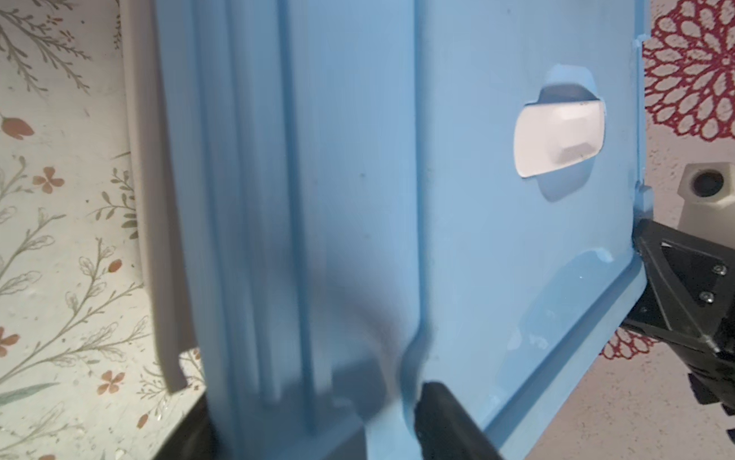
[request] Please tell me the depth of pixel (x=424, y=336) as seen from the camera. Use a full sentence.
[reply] Relative to the camera, pixel (x=424, y=336) sits at a depth of 11.9cm.
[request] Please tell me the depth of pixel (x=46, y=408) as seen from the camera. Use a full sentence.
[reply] Relative to the camera, pixel (x=46, y=408) sits at a depth of 19.5cm.
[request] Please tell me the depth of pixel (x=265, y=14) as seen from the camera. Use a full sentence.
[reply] Relative to the camera, pixel (x=265, y=14) sits at a depth of 7.0cm.
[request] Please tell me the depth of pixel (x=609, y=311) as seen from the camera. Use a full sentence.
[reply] Relative to the camera, pixel (x=609, y=311) sits at a depth of 23.9cm.
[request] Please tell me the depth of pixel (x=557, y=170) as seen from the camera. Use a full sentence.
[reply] Relative to the camera, pixel (x=557, y=170) sits at a depth of 17.9cm.
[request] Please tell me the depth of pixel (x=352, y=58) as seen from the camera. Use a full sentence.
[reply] Relative to the camera, pixel (x=352, y=58) sits at a depth of 8.6cm.
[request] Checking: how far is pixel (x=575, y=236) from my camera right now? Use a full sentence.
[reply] The z-distance from the camera to pixel (x=575, y=236) is 21.0cm.
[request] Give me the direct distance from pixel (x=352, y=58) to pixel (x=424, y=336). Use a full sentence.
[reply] Pixel (x=424, y=336) lies at a distance from pixel (x=352, y=58) of about 7.7cm.
